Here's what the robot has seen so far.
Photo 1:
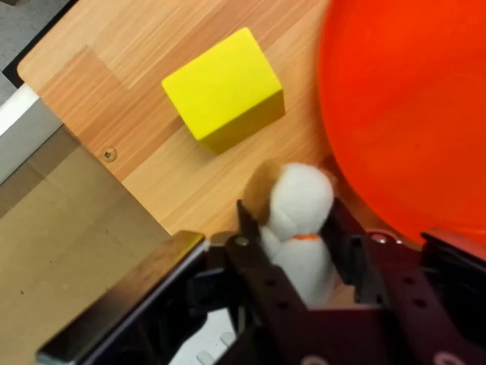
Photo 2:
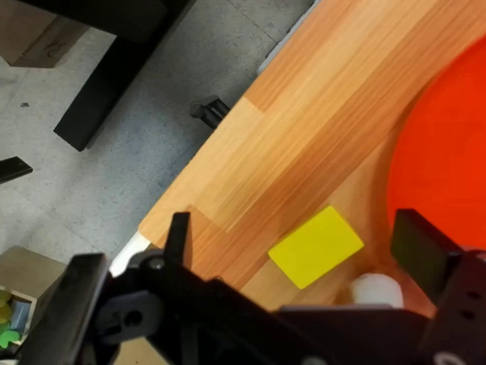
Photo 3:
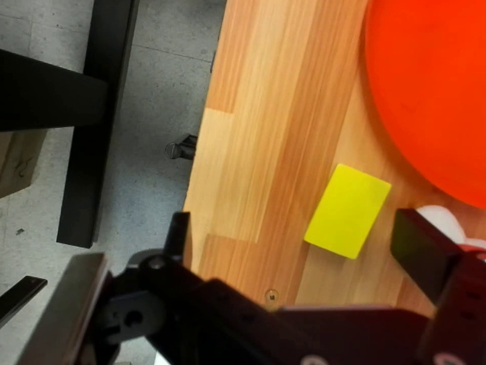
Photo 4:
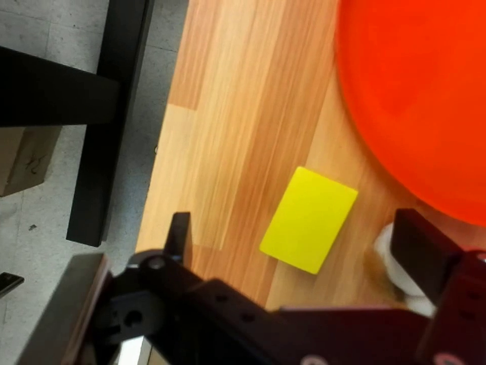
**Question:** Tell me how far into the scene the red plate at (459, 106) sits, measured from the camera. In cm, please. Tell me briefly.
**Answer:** Roughly 19 centimeters from the viewpoint.

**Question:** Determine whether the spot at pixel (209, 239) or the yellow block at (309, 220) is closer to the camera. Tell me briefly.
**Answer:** The yellow block at (309, 220) sits closer.

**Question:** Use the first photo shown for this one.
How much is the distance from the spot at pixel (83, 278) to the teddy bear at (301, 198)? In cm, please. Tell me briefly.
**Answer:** The distance is about 23 centimeters.

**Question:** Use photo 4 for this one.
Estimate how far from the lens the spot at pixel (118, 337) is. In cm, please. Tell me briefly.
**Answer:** Depth: 10 centimeters.

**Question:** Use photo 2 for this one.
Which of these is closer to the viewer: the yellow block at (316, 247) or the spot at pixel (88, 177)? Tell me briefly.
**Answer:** The yellow block at (316, 247), I think.

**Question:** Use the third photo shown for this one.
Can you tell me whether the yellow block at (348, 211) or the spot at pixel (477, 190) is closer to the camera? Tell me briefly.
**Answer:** the yellow block at (348, 211)

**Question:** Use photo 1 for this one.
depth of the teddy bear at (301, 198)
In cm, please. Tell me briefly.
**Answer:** Roughly 14 centimeters.

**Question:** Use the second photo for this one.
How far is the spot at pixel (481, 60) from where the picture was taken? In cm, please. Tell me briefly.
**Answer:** The spot at pixel (481, 60) sits about 20 centimeters away.

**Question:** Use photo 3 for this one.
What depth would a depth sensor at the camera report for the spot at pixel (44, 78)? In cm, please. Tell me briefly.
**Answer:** It's 41 centimeters away.

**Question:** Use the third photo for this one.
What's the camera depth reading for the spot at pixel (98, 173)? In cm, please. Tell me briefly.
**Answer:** Depth: 73 centimeters.

